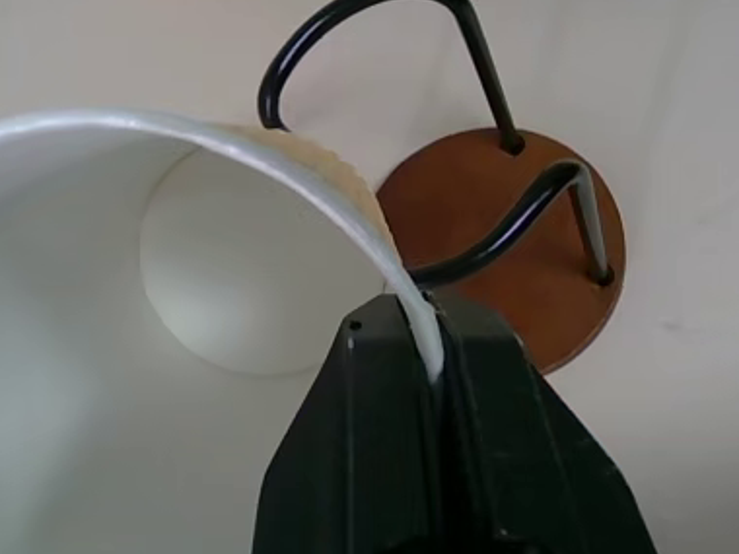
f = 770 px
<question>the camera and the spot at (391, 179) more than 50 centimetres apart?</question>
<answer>nope</answer>
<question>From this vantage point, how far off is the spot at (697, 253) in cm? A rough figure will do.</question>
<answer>Around 27 centimetres.</answer>
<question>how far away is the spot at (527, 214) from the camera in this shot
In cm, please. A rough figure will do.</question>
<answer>Maybe 16 centimetres.</answer>
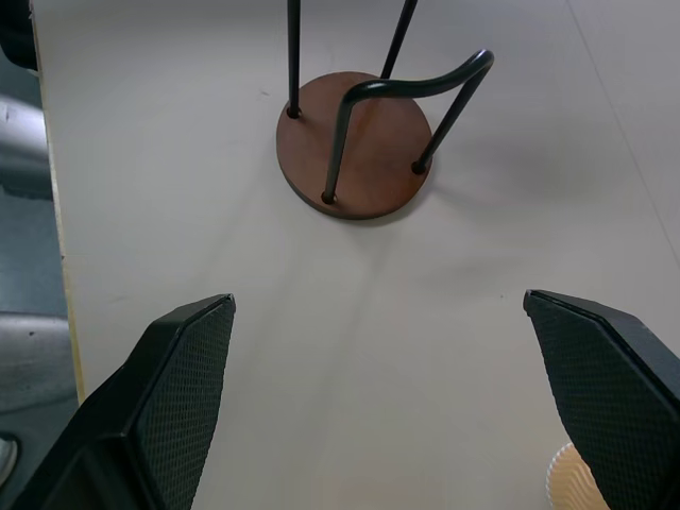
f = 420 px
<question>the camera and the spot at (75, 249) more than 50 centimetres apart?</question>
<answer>nope</answer>
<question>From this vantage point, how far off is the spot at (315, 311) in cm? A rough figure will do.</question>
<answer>Around 25 centimetres.</answer>
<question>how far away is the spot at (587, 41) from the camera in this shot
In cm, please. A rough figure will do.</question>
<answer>Maybe 32 centimetres.</answer>
